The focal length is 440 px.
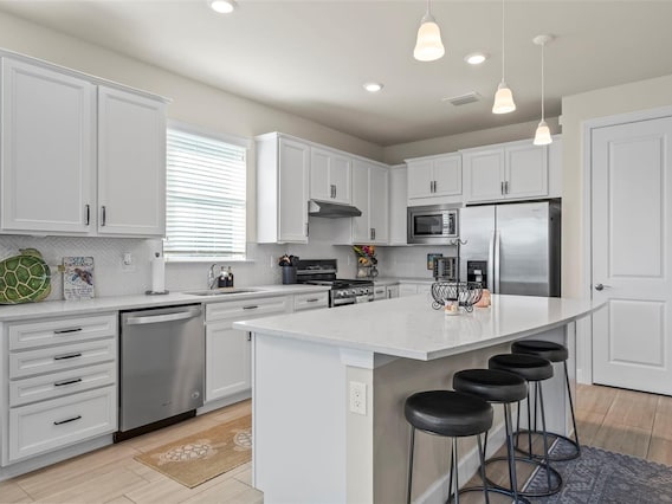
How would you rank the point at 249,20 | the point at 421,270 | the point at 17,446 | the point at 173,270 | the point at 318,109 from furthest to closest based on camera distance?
the point at 421,270 > the point at 318,109 > the point at 173,270 > the point at 249,20 > the point at 17,446

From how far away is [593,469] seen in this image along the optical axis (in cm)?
249

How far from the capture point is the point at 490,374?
6.90 feet

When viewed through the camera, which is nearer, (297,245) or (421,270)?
(297,245)

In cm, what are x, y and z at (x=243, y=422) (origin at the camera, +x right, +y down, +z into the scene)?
(-68, 125, 325)

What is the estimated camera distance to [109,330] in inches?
111

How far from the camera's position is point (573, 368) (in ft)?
10.3

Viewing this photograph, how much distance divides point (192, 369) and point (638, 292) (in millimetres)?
3863

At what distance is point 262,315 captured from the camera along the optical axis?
12.6 ft

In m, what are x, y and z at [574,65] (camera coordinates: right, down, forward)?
(1.96, -1.53, 3.57)

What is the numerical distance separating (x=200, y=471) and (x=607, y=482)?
224cm

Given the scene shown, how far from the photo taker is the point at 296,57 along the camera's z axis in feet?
11.5

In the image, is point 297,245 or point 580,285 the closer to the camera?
point 580,285

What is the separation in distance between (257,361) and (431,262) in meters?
4.09

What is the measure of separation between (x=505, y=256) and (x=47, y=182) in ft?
12.9

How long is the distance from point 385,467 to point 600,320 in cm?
327

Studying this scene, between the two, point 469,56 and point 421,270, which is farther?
point 421,270

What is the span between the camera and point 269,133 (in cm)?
466

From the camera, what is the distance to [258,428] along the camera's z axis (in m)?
2.14

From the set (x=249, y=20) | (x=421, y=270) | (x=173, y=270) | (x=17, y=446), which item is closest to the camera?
(x=17, y=446)

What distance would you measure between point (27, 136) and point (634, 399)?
492 cm

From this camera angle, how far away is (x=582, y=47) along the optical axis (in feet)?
10.7

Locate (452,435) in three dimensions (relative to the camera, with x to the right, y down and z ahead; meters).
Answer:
(0.43, 0.68, 1.61)
